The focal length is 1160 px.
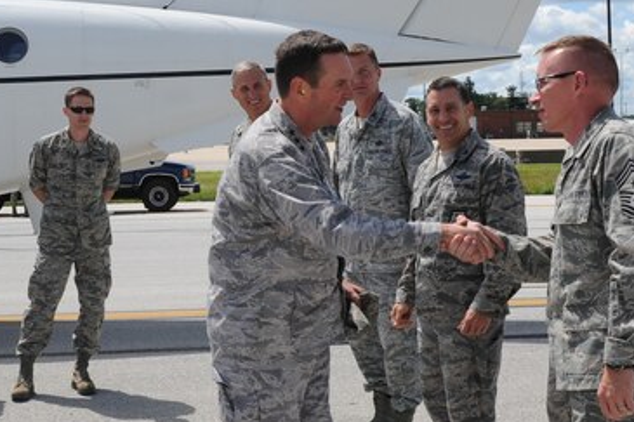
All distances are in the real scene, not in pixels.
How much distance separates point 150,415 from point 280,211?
3514mm

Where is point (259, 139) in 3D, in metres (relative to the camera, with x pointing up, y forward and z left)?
(0.25, 4.08, 0.20)

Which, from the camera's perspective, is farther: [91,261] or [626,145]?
[91,261]

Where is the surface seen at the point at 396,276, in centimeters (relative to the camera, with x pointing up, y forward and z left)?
(-36, 631, -42)

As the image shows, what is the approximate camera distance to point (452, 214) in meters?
5.39

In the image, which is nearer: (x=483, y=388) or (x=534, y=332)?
(x=483, y=388)

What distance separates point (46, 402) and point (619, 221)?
16.1 ft

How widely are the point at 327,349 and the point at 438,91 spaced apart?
1.60 meters

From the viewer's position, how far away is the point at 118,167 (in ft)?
26.3

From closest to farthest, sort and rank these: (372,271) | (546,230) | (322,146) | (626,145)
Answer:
1. (626,145)
2. (322,146)
3. (372,271)
4. (546,230)

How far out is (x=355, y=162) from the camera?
629 cm

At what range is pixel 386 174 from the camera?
616cm

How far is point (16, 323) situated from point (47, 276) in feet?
10.2

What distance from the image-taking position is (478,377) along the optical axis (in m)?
5.27

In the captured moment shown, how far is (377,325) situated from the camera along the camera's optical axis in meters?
6.31

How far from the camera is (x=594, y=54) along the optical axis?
3.85 metres

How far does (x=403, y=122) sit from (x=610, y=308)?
109 inches

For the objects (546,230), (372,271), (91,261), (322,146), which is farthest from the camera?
(546,230)

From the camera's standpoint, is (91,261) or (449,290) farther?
(91,261)

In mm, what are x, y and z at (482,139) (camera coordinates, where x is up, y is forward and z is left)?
(318, 5502, -742)

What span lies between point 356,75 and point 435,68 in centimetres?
554

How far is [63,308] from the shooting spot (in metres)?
11.8

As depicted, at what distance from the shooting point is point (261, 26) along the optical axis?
1111 centimetres
